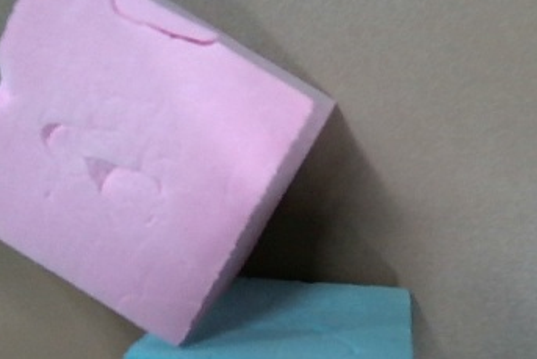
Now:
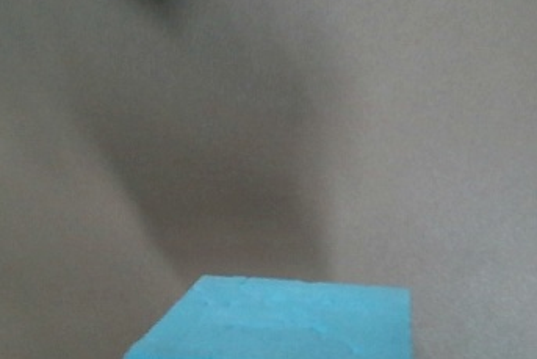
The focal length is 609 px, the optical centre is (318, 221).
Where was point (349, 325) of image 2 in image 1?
moved
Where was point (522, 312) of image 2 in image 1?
out of view
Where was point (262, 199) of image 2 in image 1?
out of view
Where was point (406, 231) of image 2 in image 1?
out of view
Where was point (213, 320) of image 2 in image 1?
moved
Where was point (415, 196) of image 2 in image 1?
out of view
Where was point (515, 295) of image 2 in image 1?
out of view
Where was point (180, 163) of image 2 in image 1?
out of view
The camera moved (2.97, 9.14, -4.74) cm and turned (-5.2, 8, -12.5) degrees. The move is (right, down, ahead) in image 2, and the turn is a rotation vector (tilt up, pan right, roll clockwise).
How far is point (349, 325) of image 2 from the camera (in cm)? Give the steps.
In image 1: it moved, so can't triangulate
Estimated depth ≈ 14.6 cm
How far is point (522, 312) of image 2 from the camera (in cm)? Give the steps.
In image 1: out of view, so can't triangulate
Estimated depth ≈ 26.2 cm
